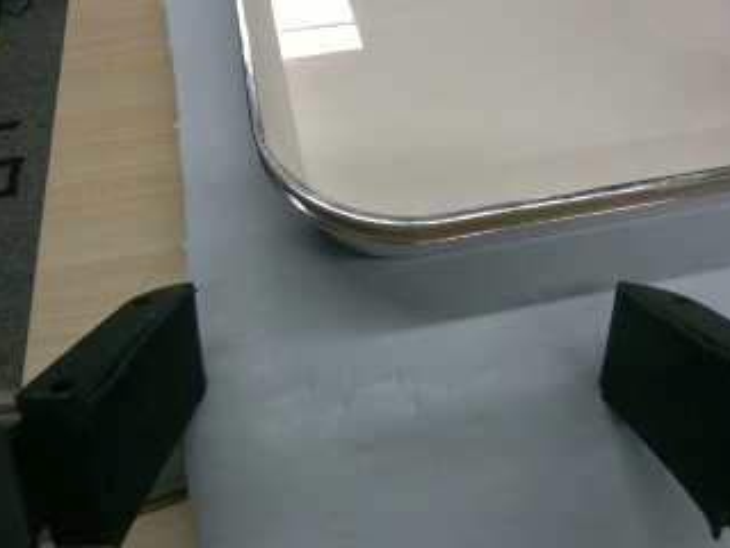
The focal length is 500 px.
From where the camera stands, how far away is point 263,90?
4.70 inches

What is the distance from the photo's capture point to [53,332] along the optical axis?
0.412ft

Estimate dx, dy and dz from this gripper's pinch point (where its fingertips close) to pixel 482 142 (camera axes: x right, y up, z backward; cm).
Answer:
(2.0, 4.0, -1.0)

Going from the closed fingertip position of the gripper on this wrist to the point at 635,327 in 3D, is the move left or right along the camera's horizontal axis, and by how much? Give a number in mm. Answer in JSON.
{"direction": "right", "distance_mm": 34}

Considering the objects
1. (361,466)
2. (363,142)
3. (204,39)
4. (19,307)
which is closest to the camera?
(361,466)

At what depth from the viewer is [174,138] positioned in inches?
6.11

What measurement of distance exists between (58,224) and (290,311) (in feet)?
0.269

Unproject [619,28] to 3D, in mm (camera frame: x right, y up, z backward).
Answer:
(74, 71, -142)

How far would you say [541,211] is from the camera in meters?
0.090

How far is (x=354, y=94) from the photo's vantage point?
129mm

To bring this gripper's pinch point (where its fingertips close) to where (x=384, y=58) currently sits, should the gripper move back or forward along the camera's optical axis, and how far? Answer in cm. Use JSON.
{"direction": "forward", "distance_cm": 2.2}

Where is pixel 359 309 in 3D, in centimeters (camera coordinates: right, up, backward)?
(-0.1, -0.8, -10.8)

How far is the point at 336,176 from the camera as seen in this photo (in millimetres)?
117

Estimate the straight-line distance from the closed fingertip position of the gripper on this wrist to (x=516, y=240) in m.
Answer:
0.030

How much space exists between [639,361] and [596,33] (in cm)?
10.7

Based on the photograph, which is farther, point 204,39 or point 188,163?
point 204,39

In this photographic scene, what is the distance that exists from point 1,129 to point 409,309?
119.0 centimetres

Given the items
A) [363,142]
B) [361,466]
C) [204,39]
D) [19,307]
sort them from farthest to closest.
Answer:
[19,307], [204,39], [363,142], [361,466]

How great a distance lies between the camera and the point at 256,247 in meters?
0.114

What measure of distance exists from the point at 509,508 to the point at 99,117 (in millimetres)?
162

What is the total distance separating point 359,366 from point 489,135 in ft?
0.218

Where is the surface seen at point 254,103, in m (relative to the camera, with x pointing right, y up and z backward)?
(-0.023, 0.035, -0.101)

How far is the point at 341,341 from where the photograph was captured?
0.343 ft

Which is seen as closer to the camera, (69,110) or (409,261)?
(409,261)

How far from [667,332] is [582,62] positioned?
0.093 metres

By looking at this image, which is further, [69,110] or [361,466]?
[69,110]

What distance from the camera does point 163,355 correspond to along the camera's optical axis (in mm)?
75
